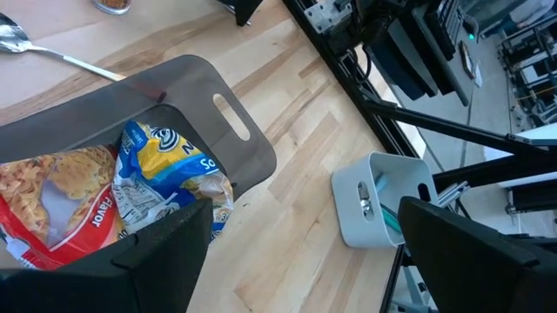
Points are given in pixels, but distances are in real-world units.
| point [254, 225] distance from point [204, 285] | 8.8 cm |
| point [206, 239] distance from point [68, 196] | 11.3 cm |
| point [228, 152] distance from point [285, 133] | 12.0 cm |
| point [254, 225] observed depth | 34.4 cm |
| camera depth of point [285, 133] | 42.4 cm |
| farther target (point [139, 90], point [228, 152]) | Point [228, 152] |
